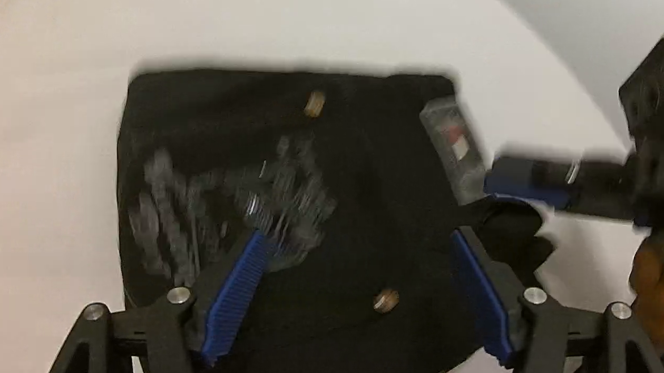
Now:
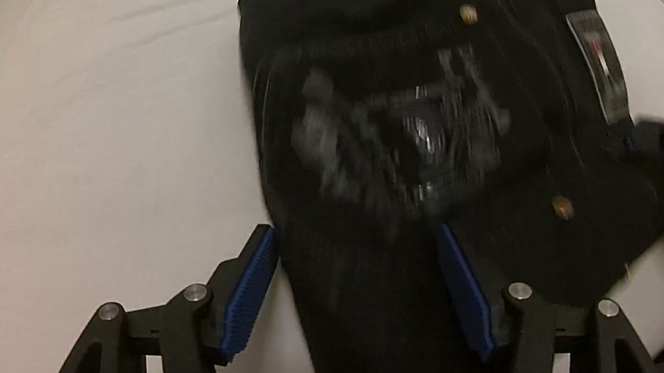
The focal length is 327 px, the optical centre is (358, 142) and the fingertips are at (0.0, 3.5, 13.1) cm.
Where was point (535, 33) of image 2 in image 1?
[381, 125]
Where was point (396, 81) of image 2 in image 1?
[234, 163]
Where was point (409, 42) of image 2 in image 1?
[252, 130]
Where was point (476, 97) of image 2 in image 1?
[308, 182]
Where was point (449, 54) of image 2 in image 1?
[289, 141]
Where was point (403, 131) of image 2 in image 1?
[233, 207]
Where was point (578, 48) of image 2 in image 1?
[428, 138]
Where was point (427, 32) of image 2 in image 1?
[271, 122]
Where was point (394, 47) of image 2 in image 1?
[237, 133]
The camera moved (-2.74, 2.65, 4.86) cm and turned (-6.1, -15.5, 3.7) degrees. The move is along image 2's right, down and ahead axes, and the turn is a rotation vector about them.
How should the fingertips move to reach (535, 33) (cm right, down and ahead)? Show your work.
Same point in image 1: (381, 125)
Lens distortion: too large to triangulate
Depth ≈ 16.0 cm
Right of the camera ≈ 10.1 cm
Down from the camera ≈ -6.2 cm
Offset = (right, down, depth) − fingertips = (10.1, -6.2, 16.0) − (0.0, 3.5, 13.1) = (10.1, -9.7, 2.9) cm
Is that point where the fingertips would close? no
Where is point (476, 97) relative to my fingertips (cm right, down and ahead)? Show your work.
Same point in image 1: (308, 182)
Lens distortion: too large to triangulate
Depth ≈ 13.9 cm
Right of the camera ≈ 5.3 cm
Down from the camera ≈ -2.0 cm
Offset = (right, down, depth) − fingertips = (5.3, -2.0, 13.9) − (0.0, 3.5, 13.1) = (5.3, -5.5, 0.8) cm
Is that point where the fingertips would close? no
